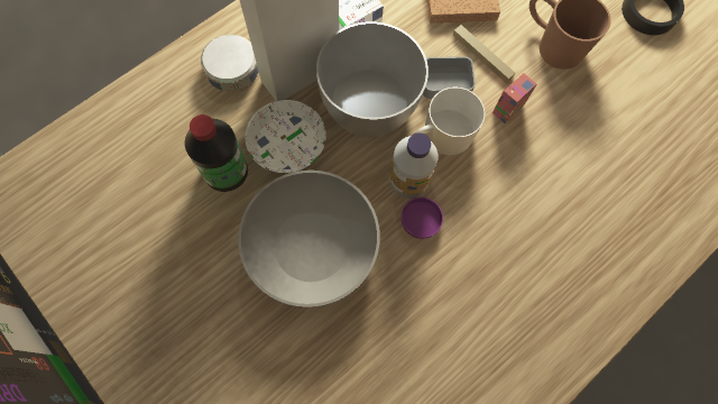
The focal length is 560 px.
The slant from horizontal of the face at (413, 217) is 0 deg.
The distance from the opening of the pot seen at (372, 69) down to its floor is 92mm.
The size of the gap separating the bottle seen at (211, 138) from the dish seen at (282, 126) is 8mm.
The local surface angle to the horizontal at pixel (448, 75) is 0 deg.
